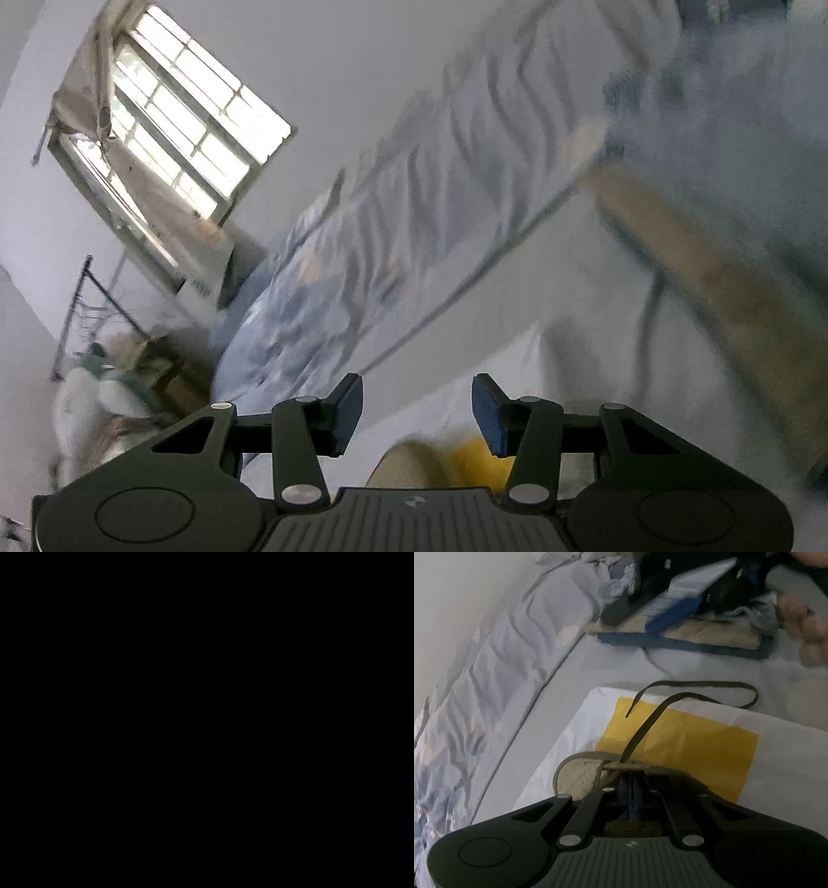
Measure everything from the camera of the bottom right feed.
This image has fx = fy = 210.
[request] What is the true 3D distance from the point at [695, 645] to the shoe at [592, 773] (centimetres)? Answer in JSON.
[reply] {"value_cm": 25.4}
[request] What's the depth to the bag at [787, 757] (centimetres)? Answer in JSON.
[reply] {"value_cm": 14.2}
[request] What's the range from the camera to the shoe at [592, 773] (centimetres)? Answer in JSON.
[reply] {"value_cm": 21.7}
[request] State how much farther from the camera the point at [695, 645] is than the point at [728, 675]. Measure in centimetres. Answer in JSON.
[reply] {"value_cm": 5.2}
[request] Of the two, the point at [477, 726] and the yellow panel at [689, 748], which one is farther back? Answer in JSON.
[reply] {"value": "point at [477, 726]"}
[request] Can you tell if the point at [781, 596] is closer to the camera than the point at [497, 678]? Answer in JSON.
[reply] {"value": true}
